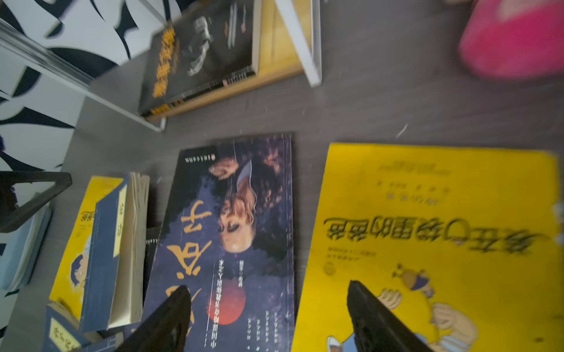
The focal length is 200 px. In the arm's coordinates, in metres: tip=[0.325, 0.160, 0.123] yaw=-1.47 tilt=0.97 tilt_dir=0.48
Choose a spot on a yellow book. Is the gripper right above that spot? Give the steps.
Yellow book: pixel (437, 224)
Going straight down, the gripper lands at: (316, 280)
Offset right in the image ≈ 0.091 m
Offset up in the image ≈ 0.035 m
Image right, in the arm's axes = (cos(yaw), sin(yaw)) = (cos(-1.47), sin(-1.47)) = (0.101, -0.995)
Image up, in the arm's axes = (-sin(yaw), cos(yaw)) = (0.995, 0.101)
Move = offset right × image right + offset up × image up = 0.091 × (0.101, -0.995) + 0.035 × (0.995, 0.101) = (0.044, -0.087) m
Target = tip + move = (0.325, 0.160) + (0.044, -0.087) = (0.369, 0.073) m
Length of the move = √(0.044² + (-0.087)²) = 0.097 m
Lined up (within 0.02 m)? 0.097 ≥ 0.02, so no
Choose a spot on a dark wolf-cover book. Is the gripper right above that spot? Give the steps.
Dark wolf-cover book: pixel (226, 243)
Going straight down, the gripper lands at: (316, 280)
Offset right in the image ≈ -0.092 m
Offset up in the image ≈ 0.032 m
Image right, in the arm's axes = (cos(yaw), sin(yaw)) = (cos(-1.47), sin(-1.47)) = (0.101, -0.995)
Image up, in the arm's axes = (-sin(yaw), cos(yaw)) = (0.995, 0.101)
Move = offset right × image right + offset up × image up = -0.092 × (0.101, -0.995) + 0.032 × (0.995, 0.101) = (0.023, 0.095) m
Target = tip + move = (0.325, 0.160) + (0.023, 0.095) = (0.348, 0.255) m
Length of the move = √(0.023² + 0.095²) = 0.098 m
Lined up (within 0.02 m)? 0.098 ≥ 0.02, so no
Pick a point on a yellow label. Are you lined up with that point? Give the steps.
Yellow label: pixel (124, 189)
Going straight down, the gripper lands at: (316, 280)
Offset right in the image ≈ -0.266 m
Offset up in the image ≈ 0.111 m
Image right, in the arm's axes = (cos(yaw), sin(yaw)) = (cos(-1.47), sin(-1.47)) = (0.101, -0.995)
Image up, in the arm's axes = (-sin(yaw), cos(yaw)) = (0.995, 0.101)
Move = offset right × image right + offset up × image up = -0.266 × (0.101, -0.995) + 0.111 × (0.995, 0.101) = (0.084, 0.276) m
Target = tip + move = (0.325, 0.160) + (0.084, 0.276) = (0.409, 0.436) m
Length of the move = √(0.084² + 0.276²) = 0.288 m
Lined up (within 0.02 m)? 0.288 ≥ 0.02, so no
